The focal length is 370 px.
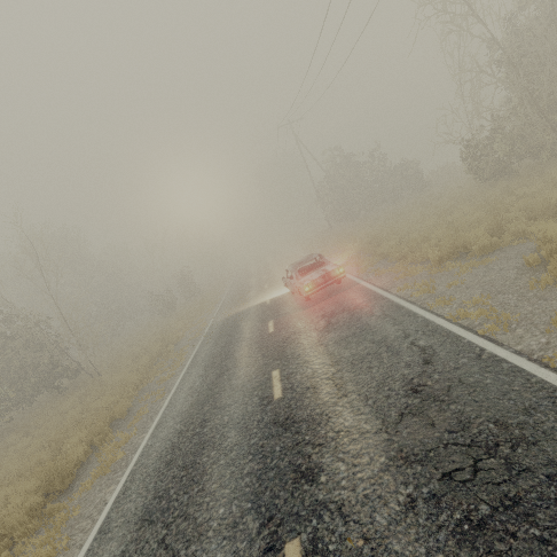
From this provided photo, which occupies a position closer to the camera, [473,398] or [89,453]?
[473,398]

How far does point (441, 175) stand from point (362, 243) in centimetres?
1614

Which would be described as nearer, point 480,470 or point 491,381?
point 480,470

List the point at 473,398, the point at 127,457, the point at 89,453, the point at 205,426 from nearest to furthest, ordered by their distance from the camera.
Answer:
the point at 473,398 → the point at 205,426 → the point at 127,457 → the point at 89,453

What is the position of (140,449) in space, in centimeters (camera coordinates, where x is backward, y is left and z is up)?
(-857, 321, -402)

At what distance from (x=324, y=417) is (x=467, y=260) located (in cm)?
717

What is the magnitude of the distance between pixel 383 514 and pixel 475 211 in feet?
44.2

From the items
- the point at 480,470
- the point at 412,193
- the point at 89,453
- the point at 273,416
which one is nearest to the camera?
the point at 480,470

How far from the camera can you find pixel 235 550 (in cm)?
411

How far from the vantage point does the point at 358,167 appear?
34570 millimetres

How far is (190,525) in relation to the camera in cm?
494

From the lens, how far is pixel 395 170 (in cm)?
3244

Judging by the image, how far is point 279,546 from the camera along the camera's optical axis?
3.86 metres

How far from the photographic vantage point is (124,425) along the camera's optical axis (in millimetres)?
11392

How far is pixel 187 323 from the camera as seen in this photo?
1006 inches

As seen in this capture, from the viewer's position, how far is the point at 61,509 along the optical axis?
7.56 meters

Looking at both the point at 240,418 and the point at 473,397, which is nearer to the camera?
the point at 473,397

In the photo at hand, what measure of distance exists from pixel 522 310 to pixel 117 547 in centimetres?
774

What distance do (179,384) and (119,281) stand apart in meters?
33.8

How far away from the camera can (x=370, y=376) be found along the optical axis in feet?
20.9
